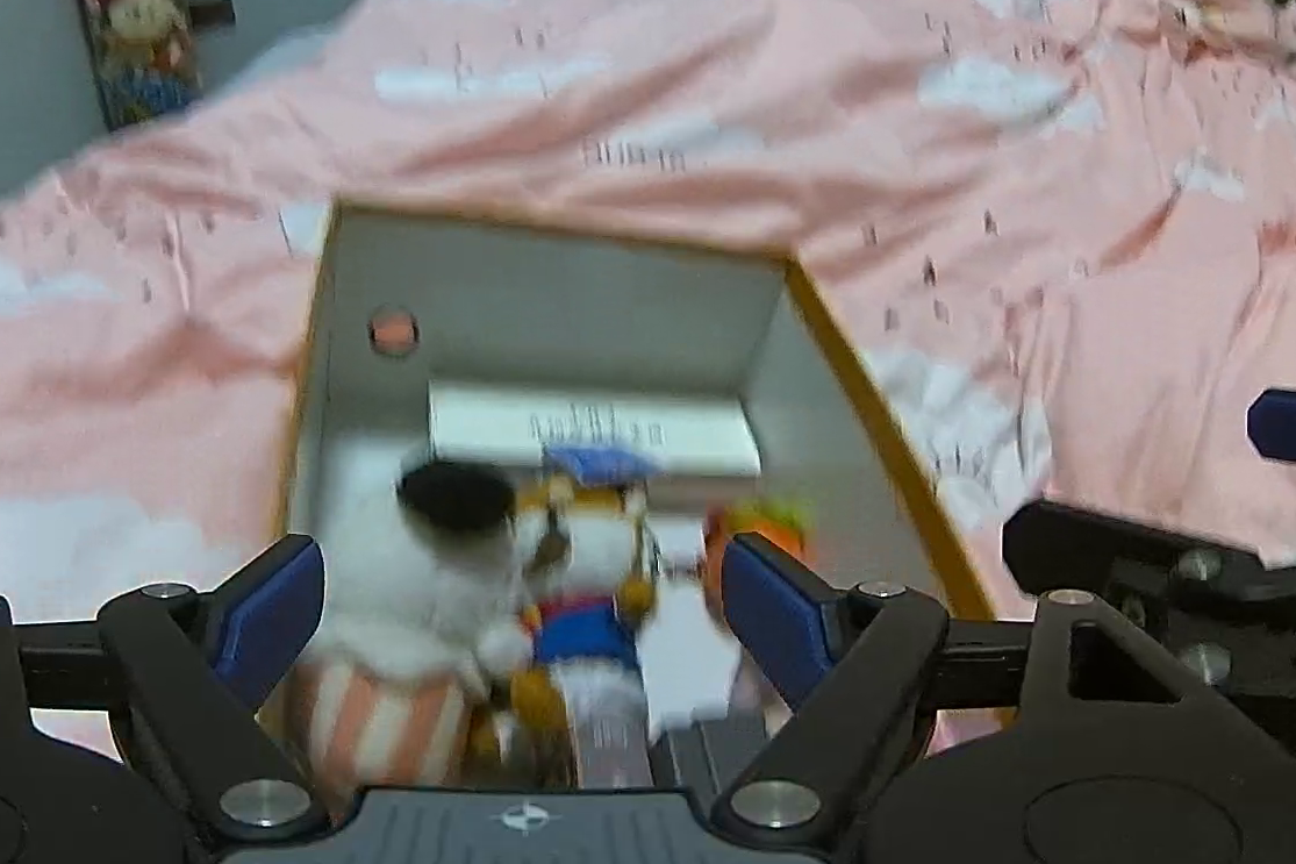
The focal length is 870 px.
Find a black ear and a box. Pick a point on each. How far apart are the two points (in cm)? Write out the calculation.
Black ear: pixel (458, 498), depth ~ 26.5 cm
Box: pixel (464, 335), depth ~ 40.9 cm
Offset in the image plane ~ 5.2 cm
Depth offset = 40.9 - 26.5 = 14.4 cm
Straight-line distance = sqrt(offset in the image plane**2 + depth offset**2) = sqrt(5.2**2 + 14.4**2) = 15.3 cm
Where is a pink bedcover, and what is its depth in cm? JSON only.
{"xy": [1085, 214], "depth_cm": 57.6}
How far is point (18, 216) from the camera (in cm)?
56.4
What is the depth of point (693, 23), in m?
0.77
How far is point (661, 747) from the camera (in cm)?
23.4
